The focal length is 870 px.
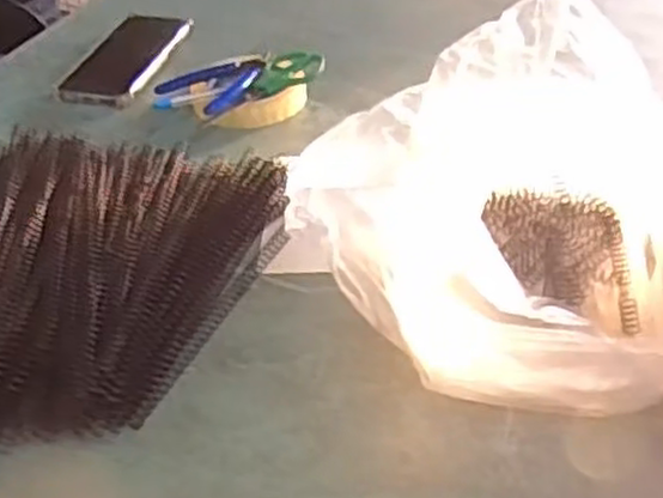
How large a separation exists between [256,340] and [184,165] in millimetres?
192

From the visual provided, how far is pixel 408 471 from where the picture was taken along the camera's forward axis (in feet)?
1.676

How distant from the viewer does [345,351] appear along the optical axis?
58.8cm

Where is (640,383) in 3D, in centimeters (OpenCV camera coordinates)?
(18.0, 7.8, 49.7)

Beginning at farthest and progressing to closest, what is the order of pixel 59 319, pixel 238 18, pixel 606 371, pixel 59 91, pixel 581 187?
pixel 238 18, pixel 59 91, pixel 581 187, pixel 59 319, pixel 606 371

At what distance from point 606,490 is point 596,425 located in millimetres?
48

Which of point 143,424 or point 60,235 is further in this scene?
point 60,235

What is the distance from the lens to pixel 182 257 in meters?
0.629

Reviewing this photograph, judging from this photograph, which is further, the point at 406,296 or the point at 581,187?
the point at 581,187

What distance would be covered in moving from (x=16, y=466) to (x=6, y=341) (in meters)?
0.075

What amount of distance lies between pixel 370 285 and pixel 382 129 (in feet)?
0.595

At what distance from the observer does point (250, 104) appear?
817 mm

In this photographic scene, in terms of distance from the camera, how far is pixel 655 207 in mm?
665

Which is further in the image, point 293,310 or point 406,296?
point 293,310

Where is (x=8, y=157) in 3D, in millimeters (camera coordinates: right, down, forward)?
(-259, -74, 718)

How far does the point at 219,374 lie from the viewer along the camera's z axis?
574 mm

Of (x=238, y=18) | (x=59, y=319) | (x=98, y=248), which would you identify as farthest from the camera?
(x=238, y=18)

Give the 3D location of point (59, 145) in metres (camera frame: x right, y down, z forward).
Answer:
(-0.222, -0.085, 0.725)

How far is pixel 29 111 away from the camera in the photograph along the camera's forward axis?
0.865m

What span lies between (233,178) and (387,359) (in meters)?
0.219

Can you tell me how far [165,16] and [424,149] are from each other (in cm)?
49.6

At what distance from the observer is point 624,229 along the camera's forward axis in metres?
0.672

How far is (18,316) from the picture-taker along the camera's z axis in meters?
0.558
